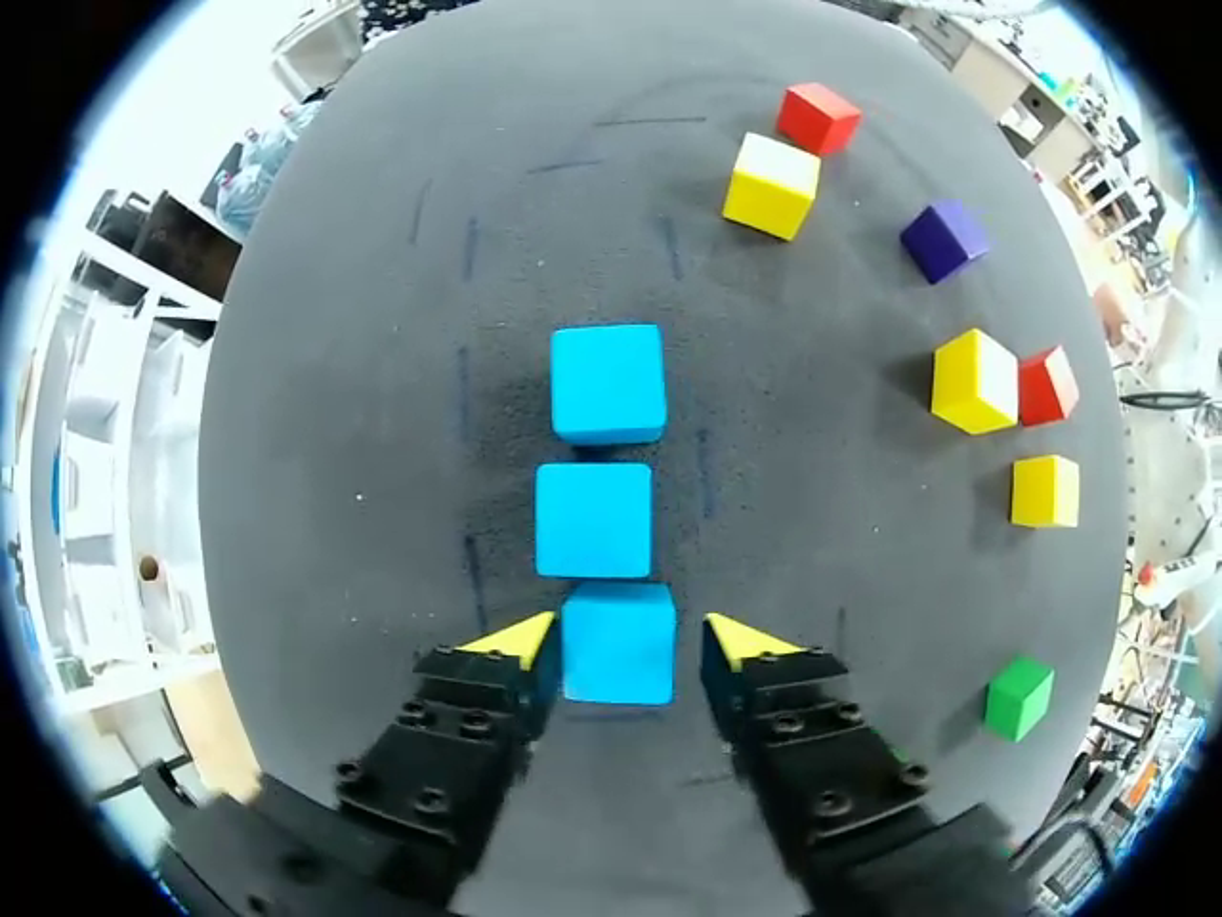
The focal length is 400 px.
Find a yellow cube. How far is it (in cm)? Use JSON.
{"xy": [774, 182], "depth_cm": 11.2}
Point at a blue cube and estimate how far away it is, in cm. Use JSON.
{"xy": [608, 386], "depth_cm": 10.6}
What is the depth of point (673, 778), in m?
0.123
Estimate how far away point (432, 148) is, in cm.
15.4
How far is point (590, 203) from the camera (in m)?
0.145
